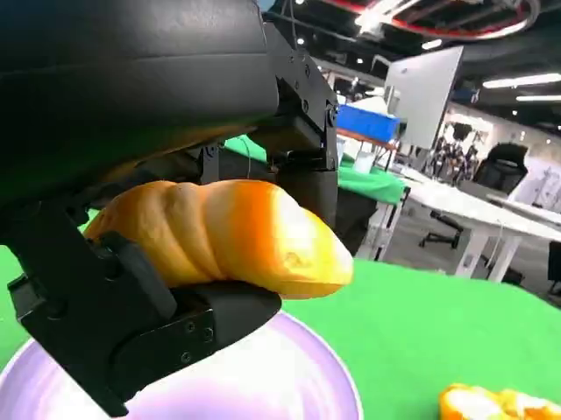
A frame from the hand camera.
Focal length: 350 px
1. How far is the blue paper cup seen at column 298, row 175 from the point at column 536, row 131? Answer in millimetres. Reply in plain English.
No blue paper cup in view, so I can't say.
2. Tell me how far into the scene the pale lilac plate seen at column 324, row 386 sits, measured from the camera. Answer in millimetres. Reply in plain English.
In this image, the depth of the pale lilac plate seen at column 324, row 386 is roughly 228 mm.
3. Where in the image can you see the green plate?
This image doesn't seem to have a green plate in it.
